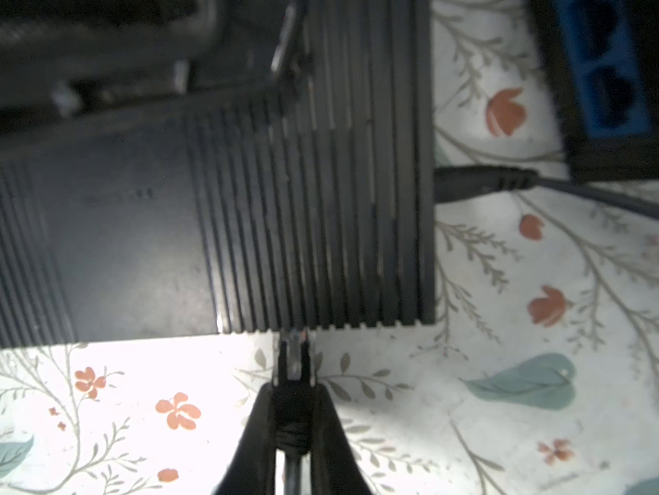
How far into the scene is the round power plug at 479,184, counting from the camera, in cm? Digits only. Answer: 7.2
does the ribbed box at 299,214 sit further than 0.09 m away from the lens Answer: No.
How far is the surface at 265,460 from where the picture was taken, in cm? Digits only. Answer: 6.3
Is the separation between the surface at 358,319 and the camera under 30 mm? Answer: No.
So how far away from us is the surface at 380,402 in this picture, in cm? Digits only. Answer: 10.0
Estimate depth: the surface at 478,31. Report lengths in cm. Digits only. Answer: 7.7
